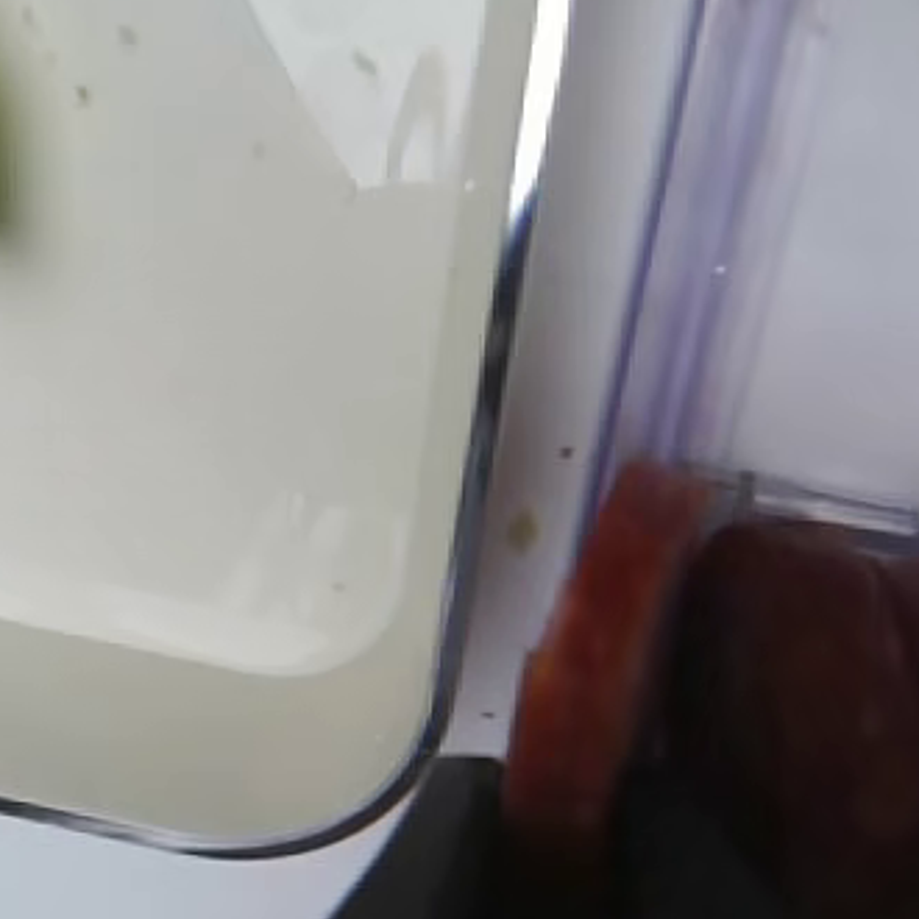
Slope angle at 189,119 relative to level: 1 deg
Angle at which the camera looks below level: 64 deg
